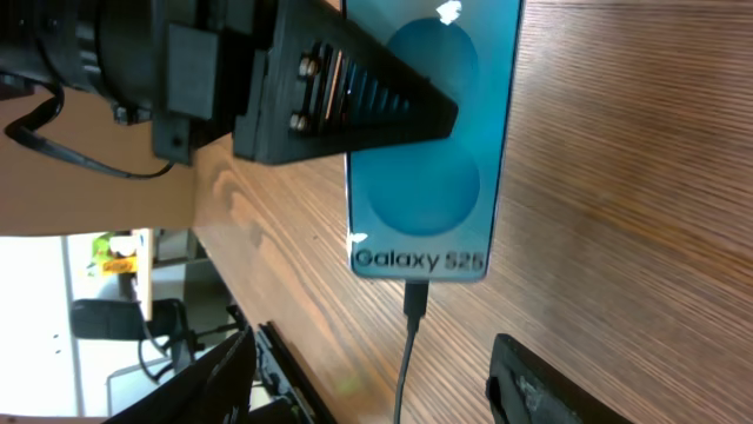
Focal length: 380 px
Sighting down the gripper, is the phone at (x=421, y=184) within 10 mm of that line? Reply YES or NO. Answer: NO
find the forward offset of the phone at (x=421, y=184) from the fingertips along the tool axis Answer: 89 mm
